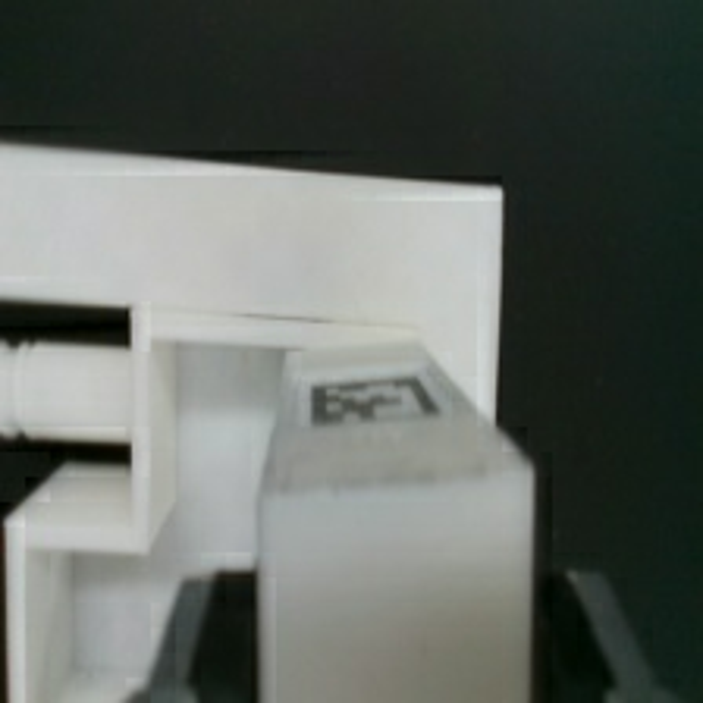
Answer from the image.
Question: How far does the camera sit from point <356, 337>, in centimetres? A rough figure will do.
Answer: 13 cm, roughly.

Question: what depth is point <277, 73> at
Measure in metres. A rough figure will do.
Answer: Close to 0.15 m.

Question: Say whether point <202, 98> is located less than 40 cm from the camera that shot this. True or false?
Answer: true

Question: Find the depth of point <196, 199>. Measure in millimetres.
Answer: Looks like 120 mm.

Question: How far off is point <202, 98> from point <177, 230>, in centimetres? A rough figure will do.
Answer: ~4 cm

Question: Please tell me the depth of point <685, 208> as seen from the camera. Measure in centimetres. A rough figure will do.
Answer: Around 16 cm.

